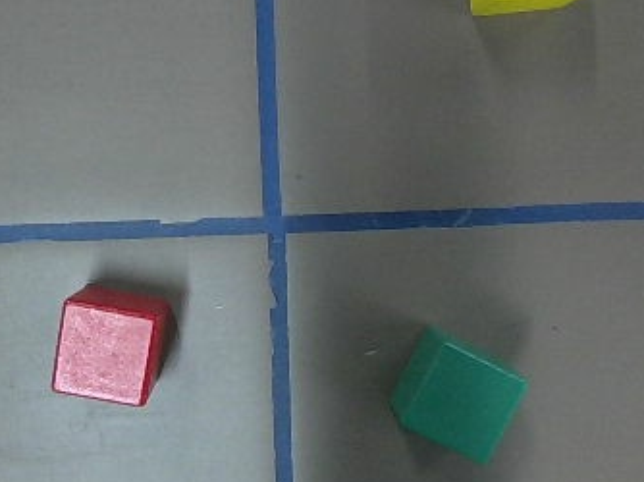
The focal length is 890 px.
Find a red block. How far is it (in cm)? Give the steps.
Position in the image: (112, 330)
Edges: (59, 335), (163, 356)
Span in pixels = √((163 - 59)² + (356 - 335)²) = 106 px
Physical span ≈ 5.3 cm
Distance = focal length × physical span / span in pixels = 890 × 5.3 / 106 = 44.5 cm
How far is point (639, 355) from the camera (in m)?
0.498
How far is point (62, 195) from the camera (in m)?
0.487
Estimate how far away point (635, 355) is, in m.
0.498
